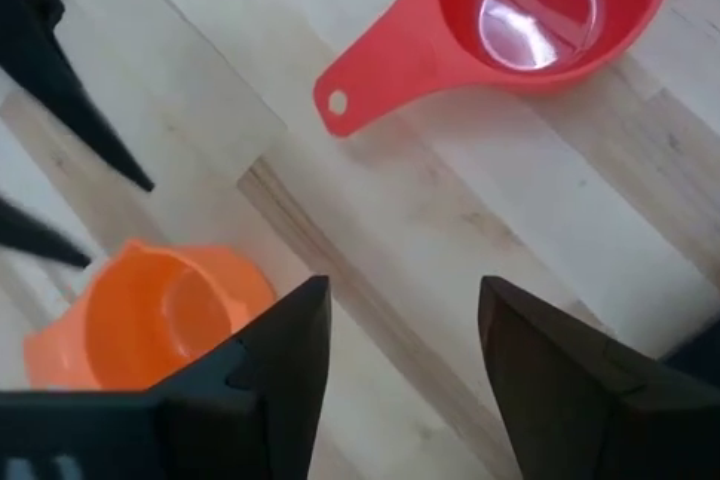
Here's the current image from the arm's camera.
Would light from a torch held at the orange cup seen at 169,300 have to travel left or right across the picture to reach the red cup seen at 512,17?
right
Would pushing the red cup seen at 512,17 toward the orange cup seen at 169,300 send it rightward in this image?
no
